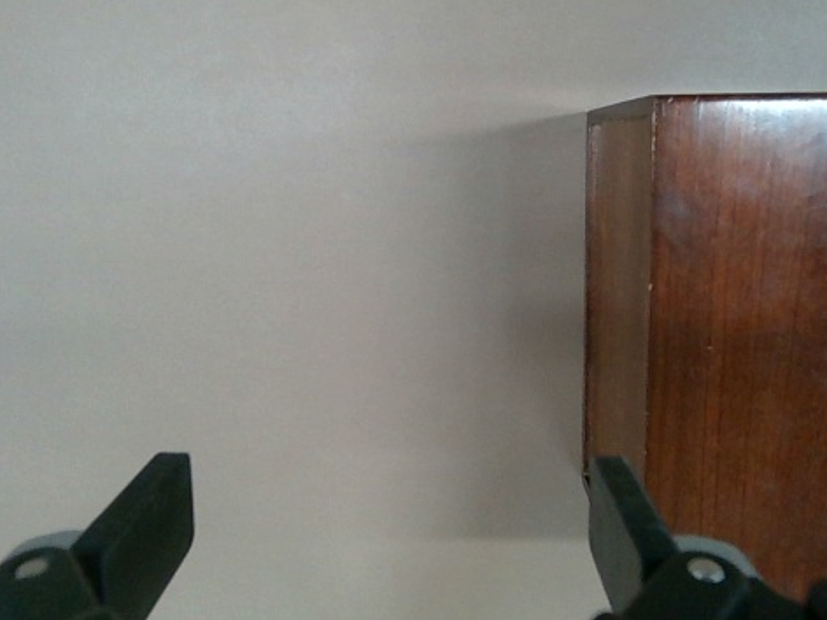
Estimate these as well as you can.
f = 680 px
The end effector points straight at the block after shifting 220mm to the right and 35mm up.
The forward distance from the fingertips along the approach axis to the block is 241mm.
